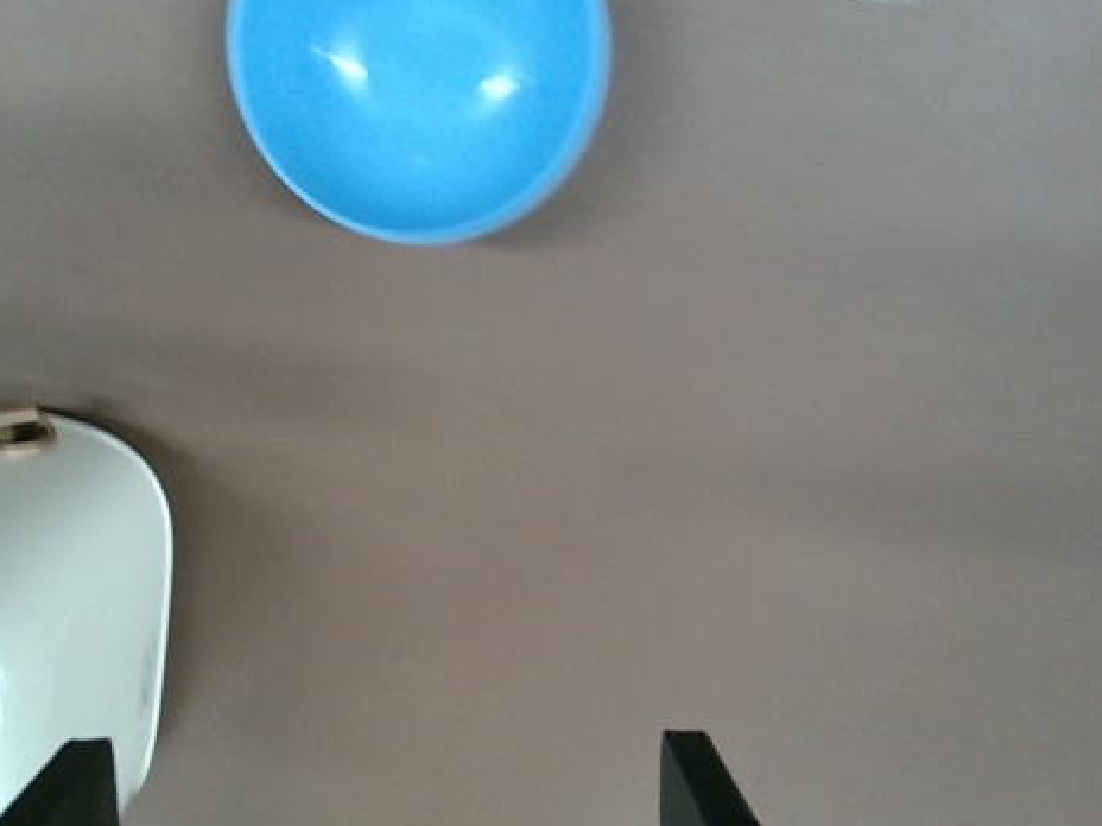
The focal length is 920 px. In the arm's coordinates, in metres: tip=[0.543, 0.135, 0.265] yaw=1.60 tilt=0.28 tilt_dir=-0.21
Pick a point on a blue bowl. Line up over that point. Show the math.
Blue bowl: at (414, 39)
Going straight down, the gripper lands at: (467, 326)
Gap right in the image ≈ -0.018 m
Gap up in the image ≈ 0.124 m
Image right, in the arm's axes = (cos(yaw), sin(yaw)) = (cos(1.60), sin(1.60)) = (-0.029, 1.000)
Image up, in the arm's axes = (-sin(yaw), cos(yaw)) = (-1.000, -0.029)
Move = gap right × image right + gap up × image up = -0.018 × (-0.029, 1.000) + 0.124 × (-1.000, -0.029) = (-0.123, -0.022) m
New position = tip + move = (0.543, 0.135) + (-0.123, -0.022) = (0.420, 0.113) m
Distance to move = √((-0.123)² + (-0.022)²) = 0.125 m
Lined up to begin with (within 0.02 m)? 0.125 ≥ 0.02, so no
